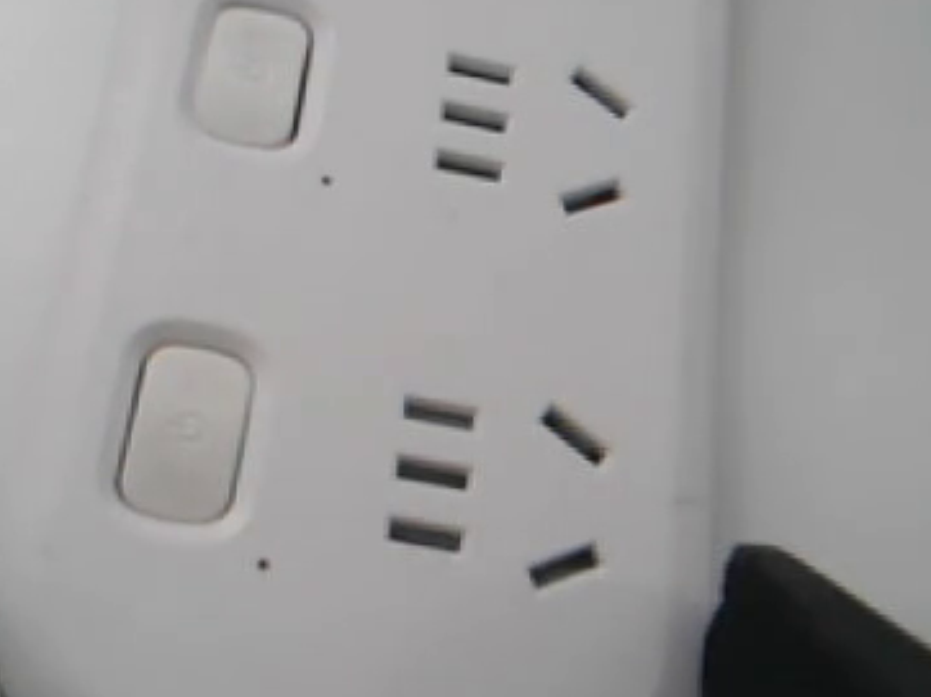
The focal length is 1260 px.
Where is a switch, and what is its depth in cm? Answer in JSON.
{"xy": [178, 474], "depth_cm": 12.2}
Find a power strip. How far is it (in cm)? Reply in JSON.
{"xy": [351, 556], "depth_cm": 12.2}
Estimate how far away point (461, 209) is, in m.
0.137
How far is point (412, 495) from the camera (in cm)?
12.5
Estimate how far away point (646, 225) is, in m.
0.140
